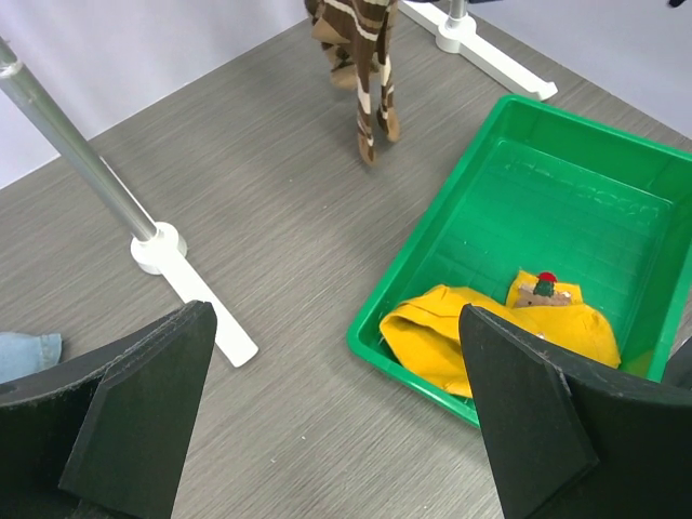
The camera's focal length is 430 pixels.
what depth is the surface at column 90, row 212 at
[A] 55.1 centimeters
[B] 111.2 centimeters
A
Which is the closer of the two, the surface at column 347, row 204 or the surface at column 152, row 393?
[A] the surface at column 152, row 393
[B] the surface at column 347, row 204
A
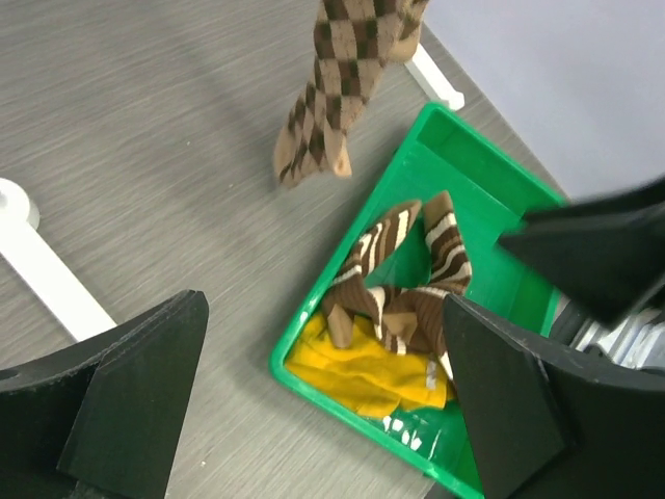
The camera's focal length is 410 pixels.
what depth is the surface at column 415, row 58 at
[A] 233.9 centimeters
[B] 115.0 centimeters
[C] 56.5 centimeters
C
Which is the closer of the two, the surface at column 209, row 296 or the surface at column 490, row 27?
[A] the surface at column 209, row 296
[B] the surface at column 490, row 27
A
